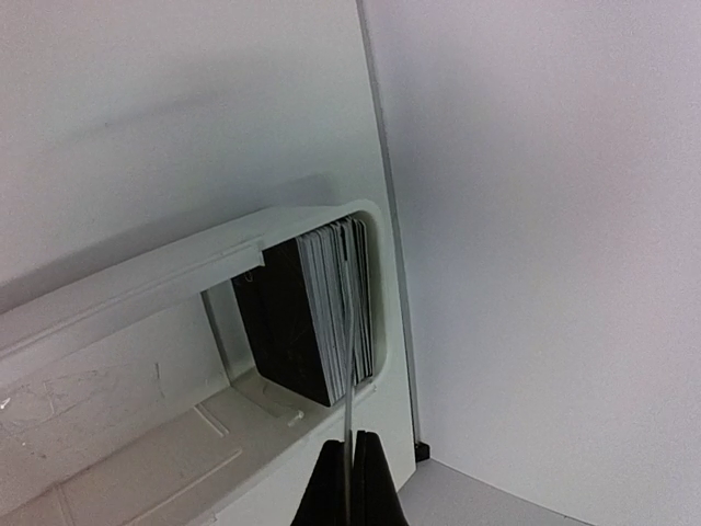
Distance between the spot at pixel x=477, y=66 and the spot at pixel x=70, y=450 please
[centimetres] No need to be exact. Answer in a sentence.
Going straight from the spot at pixel x=477, y=66 to the spot at pixel x=70, y=450 covers 31 centimetres.
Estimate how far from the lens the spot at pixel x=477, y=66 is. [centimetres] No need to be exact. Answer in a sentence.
In this image, the depth of the spot at pixel x=477, y=66 is roughly 21 centimetres.
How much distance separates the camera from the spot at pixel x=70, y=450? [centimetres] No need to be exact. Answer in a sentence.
In camera coordinates, the spot at pixel x=70, y=450 has a depth of 13 centimetres.
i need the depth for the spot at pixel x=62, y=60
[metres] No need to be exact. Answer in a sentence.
Along the camera's viewing axis, the spot at pixel x=62, y=60 is 0.11 metres out.
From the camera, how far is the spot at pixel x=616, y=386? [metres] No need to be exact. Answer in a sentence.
The camera sees the spot at pixel x=616, y=386 at a depth of 0.24 metres.
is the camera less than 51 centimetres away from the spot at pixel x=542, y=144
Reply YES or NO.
YES
